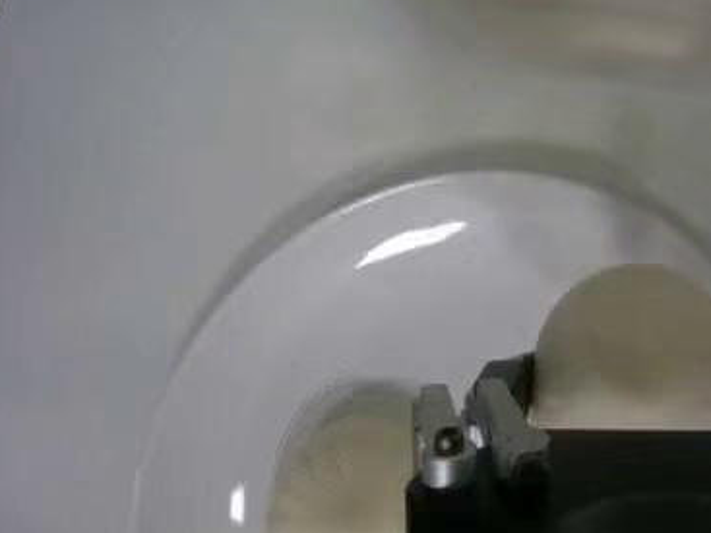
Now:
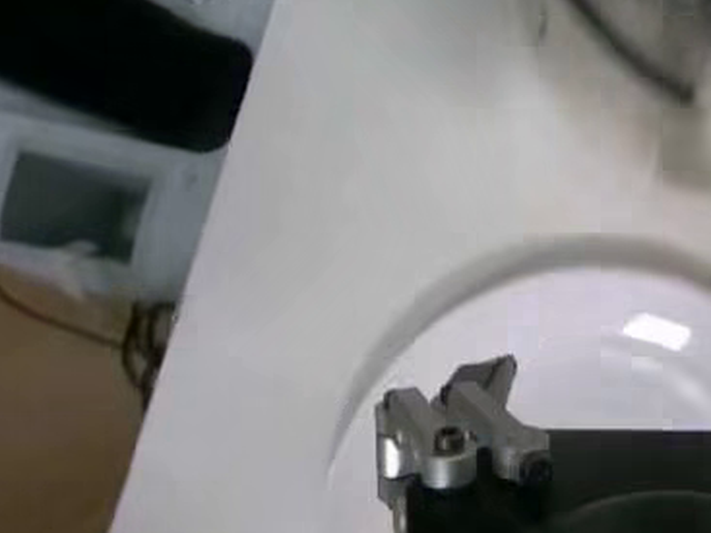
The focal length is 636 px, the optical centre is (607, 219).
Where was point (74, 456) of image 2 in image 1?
out of view
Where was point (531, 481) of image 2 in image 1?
on the gripper
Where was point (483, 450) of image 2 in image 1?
on the gripper
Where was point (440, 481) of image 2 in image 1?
on the gripper
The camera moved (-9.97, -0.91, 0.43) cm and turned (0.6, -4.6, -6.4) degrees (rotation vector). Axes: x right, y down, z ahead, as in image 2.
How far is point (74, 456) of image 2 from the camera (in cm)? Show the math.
Same point in image 1: out of view, so can't triangulate
Depth by eye ≈ 96.7 cm
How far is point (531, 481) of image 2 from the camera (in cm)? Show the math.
Same point in image 1: it moves with the camera, so can't triangulate
Depth by eye ≈ 14.5 cm
